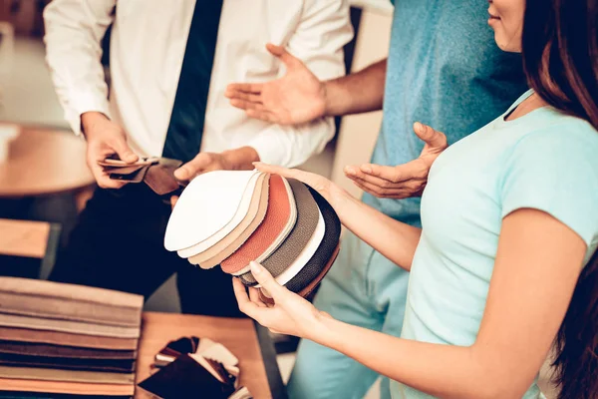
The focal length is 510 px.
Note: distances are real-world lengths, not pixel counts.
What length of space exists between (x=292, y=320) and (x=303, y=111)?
0.64 m

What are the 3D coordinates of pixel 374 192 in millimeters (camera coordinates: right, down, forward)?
(148, -15, 1001)

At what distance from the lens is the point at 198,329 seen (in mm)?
1229

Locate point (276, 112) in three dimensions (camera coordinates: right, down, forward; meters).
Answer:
(-0.06, -0.22, 1.27)

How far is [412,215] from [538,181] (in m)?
0.62

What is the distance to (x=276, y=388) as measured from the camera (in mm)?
1115

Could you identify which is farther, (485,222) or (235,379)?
(235,379)

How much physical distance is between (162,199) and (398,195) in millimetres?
508

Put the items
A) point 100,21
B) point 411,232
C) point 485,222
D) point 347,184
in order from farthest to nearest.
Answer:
point 347,184 → point 100,21 → point 411,232 → point 485,222

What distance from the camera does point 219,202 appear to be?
0.86m

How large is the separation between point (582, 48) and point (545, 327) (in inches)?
14.4

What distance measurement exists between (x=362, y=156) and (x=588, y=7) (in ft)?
4.68

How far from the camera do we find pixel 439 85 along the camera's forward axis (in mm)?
1160

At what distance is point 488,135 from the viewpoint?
781mm

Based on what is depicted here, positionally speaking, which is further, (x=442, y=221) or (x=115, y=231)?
(x=115, y=231)

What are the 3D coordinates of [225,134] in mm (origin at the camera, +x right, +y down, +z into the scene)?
(-190, -169, 1316)

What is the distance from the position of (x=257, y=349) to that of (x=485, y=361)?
0.67 meters

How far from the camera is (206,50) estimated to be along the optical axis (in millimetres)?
1204

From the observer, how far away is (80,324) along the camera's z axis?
1104 millimetres

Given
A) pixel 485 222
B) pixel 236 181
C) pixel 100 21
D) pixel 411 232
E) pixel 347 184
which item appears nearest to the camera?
pixel 485 222

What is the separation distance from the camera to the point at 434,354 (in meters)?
0.71

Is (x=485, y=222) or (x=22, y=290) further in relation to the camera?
(x=22, y=290)

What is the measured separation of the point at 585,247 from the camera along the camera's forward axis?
641mm
